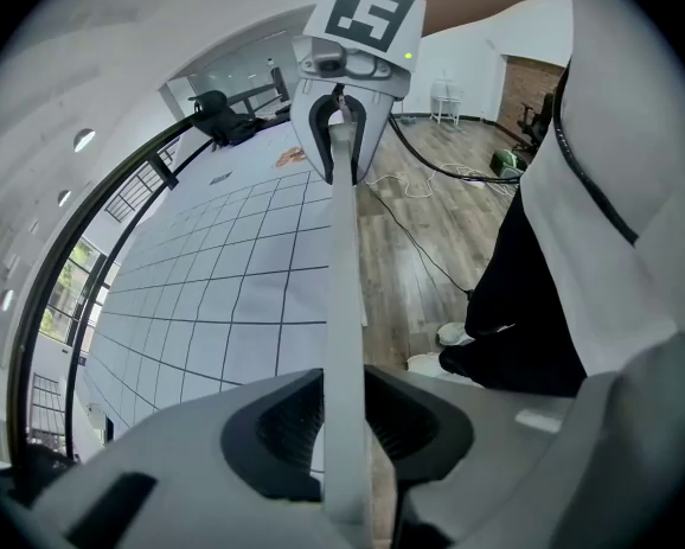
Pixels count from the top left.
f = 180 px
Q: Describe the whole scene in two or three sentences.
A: A wide fisheye view shows two grippers holding the ends of a long, pale strip in an indoor room. On one side is a white surface marked with a grid of dark lines, and on the other is a wooden floor with cables and a person in dark trousers. Windows, a brick wall section and dark chairs are visible around the edges.
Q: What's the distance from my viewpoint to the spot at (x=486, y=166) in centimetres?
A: 152.7 centimeters.
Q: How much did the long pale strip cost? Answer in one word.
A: Unknown
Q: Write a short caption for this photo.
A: Two grippers holding a long pale strip
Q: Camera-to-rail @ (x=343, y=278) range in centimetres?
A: 11.1 centimeters.
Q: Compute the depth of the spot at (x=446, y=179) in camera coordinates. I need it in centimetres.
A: 146.5 centimeters.
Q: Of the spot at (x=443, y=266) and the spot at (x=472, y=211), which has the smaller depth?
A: The spot at (x=443, y=266).
